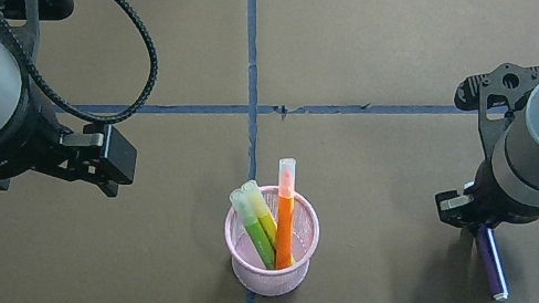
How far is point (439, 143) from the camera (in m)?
0.888
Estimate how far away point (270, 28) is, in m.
0.937
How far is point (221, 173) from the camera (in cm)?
86.9
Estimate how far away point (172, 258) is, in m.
0.834
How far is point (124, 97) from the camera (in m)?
0.900
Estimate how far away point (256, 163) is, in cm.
86.8
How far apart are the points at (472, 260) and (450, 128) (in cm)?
15.9
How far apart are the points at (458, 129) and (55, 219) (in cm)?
46.6
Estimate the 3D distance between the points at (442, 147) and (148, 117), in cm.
34.0
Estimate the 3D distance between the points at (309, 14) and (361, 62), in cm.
8.9
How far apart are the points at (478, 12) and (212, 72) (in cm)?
33.4
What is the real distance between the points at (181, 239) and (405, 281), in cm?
24.6
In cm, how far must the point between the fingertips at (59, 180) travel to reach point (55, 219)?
22.9
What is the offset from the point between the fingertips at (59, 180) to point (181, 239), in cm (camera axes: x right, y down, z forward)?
7.7, 5.8, 20.9
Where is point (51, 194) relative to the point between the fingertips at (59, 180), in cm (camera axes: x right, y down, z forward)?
-7.0, 0.9, 22.5
